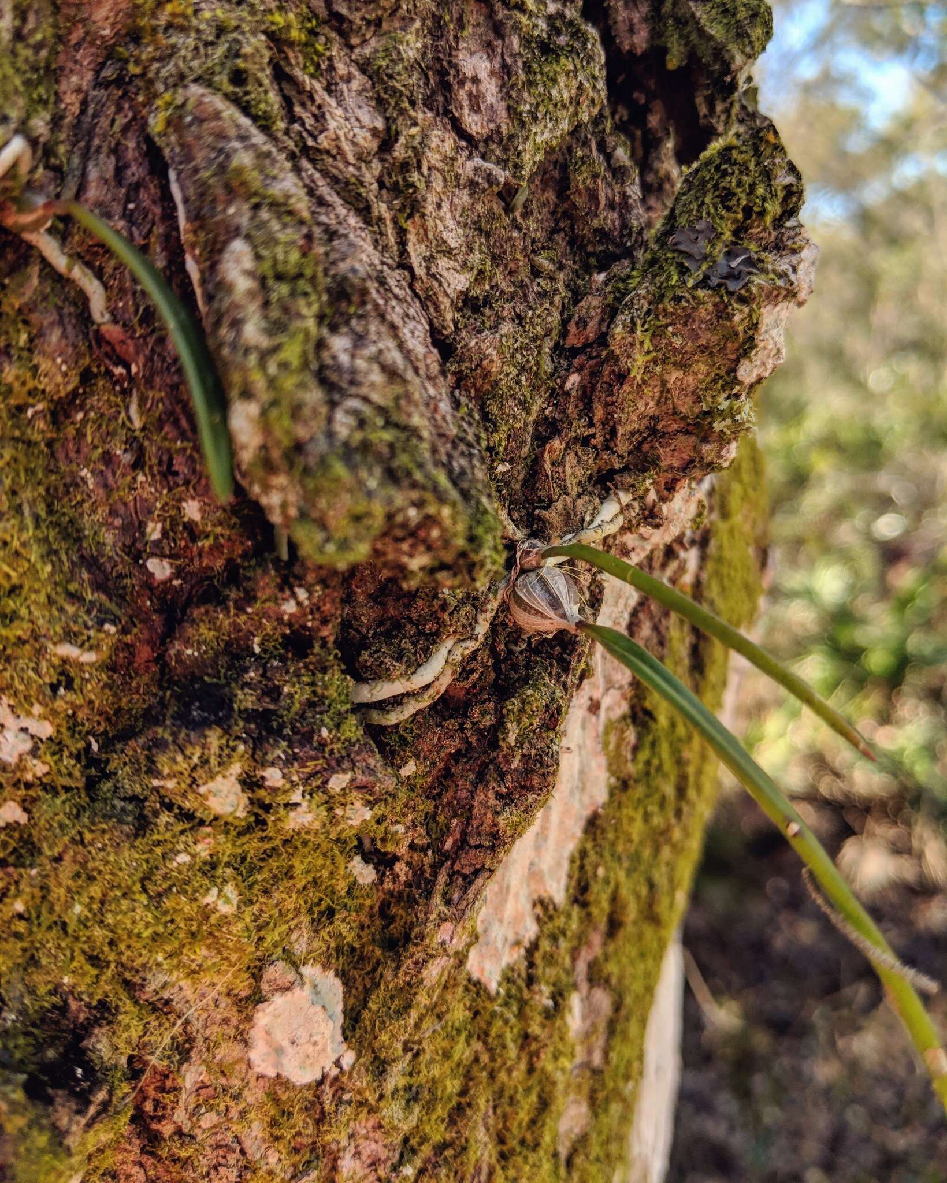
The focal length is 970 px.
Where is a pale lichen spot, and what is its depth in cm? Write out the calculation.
Location: (300, 1029)
Opposite edges: (273, 1075), (331, 974)
Apparent size = sqrt((331 - 273)^2 + (1075 - 974)^2) = 116 px
Physical size: about 2.0 cm
Depth = focal length * physical size / apparent size = 970 * 2.0 / 116 = 16.7 cm
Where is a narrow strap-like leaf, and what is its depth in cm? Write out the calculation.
Location: (719, 633)
Opposite edges: (572, 543), (872, 754)
Apparent size = sqrt((872 - 572)^2 + (754 - 543)^2) = 367 px
Physical size: about 6.1 cm
Depth = focal length * physical size / apparent size = 970 * 6.1 / 367 = 16.1 cm
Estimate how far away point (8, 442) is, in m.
0.148
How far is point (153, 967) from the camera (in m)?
0.158
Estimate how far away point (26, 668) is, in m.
0.151
